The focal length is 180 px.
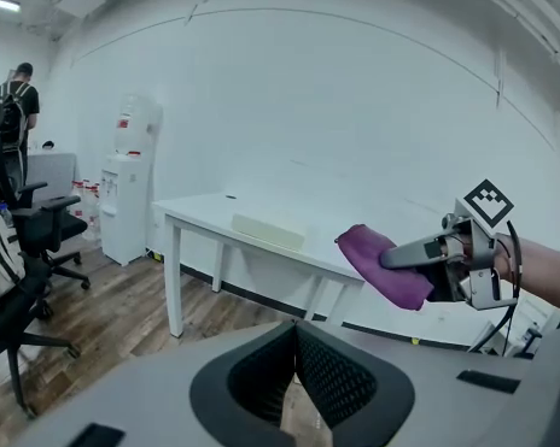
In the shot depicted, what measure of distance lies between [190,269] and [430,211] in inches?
74.21

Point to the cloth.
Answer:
[379,270]

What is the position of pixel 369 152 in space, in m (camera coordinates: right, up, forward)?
(0.538, 0.442, 1.000)

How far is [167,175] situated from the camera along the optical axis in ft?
4.326

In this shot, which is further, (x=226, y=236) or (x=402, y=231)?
(x=402, y=231)

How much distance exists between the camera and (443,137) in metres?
0.864

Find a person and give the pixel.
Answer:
(17,99)

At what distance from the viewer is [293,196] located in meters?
1.150

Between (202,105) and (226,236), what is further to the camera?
(202,105)

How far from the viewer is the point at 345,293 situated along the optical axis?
61.3cm

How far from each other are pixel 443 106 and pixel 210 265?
2.051 meters

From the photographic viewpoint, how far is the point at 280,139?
1.098 m

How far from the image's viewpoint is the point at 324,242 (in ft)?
2.481

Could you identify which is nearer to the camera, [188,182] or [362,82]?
[362,82]

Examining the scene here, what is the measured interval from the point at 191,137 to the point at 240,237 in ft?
3.448

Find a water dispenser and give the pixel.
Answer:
[132, 190]

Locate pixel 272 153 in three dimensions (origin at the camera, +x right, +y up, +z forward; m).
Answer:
(-0.053, 0.445, 1.127)

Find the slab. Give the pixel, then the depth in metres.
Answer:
[267,230], 0.587 metres

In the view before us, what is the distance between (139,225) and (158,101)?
3.436 ft

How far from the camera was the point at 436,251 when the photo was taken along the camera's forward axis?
17.4cm

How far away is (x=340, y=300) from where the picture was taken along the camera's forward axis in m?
0.627
